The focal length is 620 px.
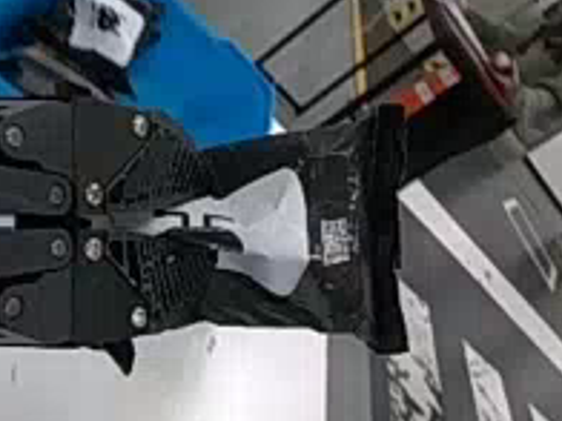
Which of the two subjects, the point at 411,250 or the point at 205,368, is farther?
the point at 411,250

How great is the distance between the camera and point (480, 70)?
169.7cm

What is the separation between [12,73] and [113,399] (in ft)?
0.864

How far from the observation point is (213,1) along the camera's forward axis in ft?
9.803

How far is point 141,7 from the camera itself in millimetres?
581

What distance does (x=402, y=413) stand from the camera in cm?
229.4

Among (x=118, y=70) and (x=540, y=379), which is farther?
(x=540, y=379)

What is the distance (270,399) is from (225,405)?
5.5 centimetres

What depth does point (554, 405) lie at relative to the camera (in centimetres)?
371.5

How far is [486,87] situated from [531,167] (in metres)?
5.133

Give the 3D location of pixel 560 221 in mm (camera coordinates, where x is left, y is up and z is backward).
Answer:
(-3023, -122, -6343)

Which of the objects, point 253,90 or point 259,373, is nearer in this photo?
point 259,373

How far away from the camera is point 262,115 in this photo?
671 millimetres

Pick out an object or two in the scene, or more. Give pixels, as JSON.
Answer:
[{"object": "package", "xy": [348, 221]}]

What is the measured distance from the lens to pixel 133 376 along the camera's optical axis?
0.445 meters

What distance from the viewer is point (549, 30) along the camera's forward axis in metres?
1.947

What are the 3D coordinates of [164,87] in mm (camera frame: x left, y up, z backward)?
(116, 129, -688)

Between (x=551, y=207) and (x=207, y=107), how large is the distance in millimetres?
6411
